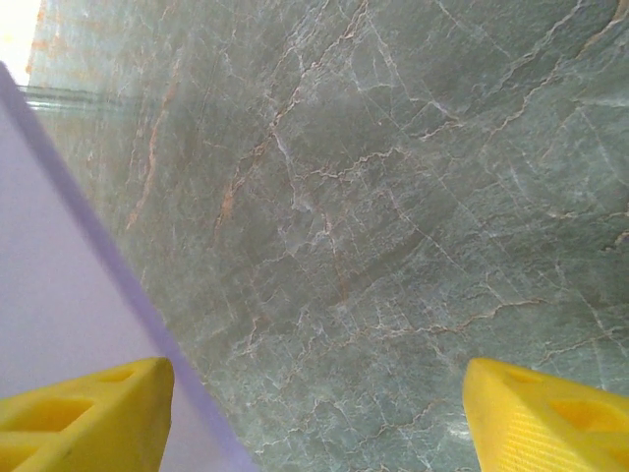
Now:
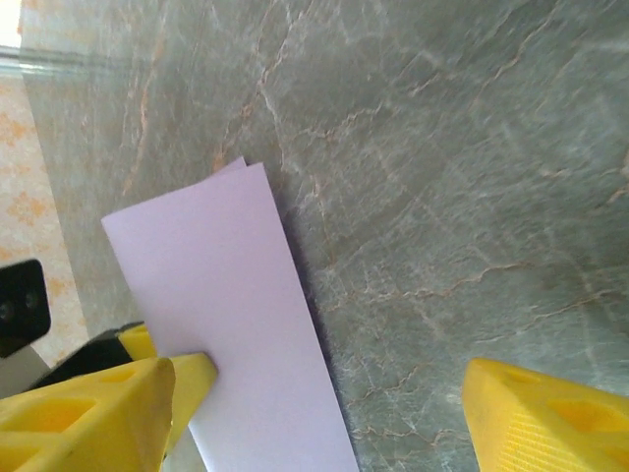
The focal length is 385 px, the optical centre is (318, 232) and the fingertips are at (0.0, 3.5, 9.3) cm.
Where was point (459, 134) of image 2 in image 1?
[469, 177]
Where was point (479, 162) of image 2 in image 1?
[488, 204]
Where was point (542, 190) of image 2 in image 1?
[550, 231]
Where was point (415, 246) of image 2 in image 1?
[427, 283]
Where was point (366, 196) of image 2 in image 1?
[377, 234]
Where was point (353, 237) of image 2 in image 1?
[365, 274]
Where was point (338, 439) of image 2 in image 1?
out of view
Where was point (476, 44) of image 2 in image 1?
[483, 97]
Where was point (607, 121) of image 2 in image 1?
[610, 169]
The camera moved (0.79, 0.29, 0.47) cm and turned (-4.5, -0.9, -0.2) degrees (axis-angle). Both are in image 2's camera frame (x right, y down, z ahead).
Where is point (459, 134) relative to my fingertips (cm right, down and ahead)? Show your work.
In image 1: (469, 177)
Lens distortion: small
Without the rotation = (469, 177) rotated by (4.5, 0.9, 0.2) degrees = (479, 146)
Parallax in x = 479 − 459 = 20 px
Pixels from centre = 479 − 318 = 161 px
Depth = (focal length × move right − pixels from centre × move ahead) / parallax = (385 × 0.79 − 161 × 0.47) / 20 = (304.15 − 75.67) / 20 = 228.48 / 20 = 11.4 cm
Right of the camera = (x − centre x) × depth / focal length = (459 − 318) × 11.4 / 385 = 4.2 cm
Down from the camera = (y − centre y) × depth / focal length = (134 − 232) × 11.4 / 385 = -2.9 cm
From the fingertips = (right, down, depth) − fingertips = (4.2, -2.9, 11.4) − (0.0, 3.5, 9.3) = (4.2, -6.4, 2.1) cm
Is that point where the fingertips would close? no
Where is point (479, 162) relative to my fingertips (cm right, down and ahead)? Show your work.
In image 1: (488, 204)
Lens distortion: small
Without the rotation = (488, 204) rotated by (4.5, 0.9, 0.2) degrees = (497, 174)
Parallax in x = 497 − 479 = 18 px
Pixels from centre = 497 − 318 = 179 px
Depth = (focal length × move right − pixels from centre × move ahead) / parallax = (385 × 0.79 − 179 × 0.47) / 18 = (304.15 − 84.13) / 18 = 220.02 / 18 = 12.2 cm
Right of the camera = (x − centre x) × depth / focal length = (479 − 318) × 12.2 / 385 = 5.1 cm
Down from the camera = (y − centre y) × depth / focal length = (162 − 232) × 12.2 / 385 = -2.2 cm
From the fingertips = (right, down, depth) − fingertips = (5.1, -2.2, 12.2) − (0.0, 3.5, 9.3) = (5.1, -5.7, 2.9) cm
Is that point where the fingertips would close? no
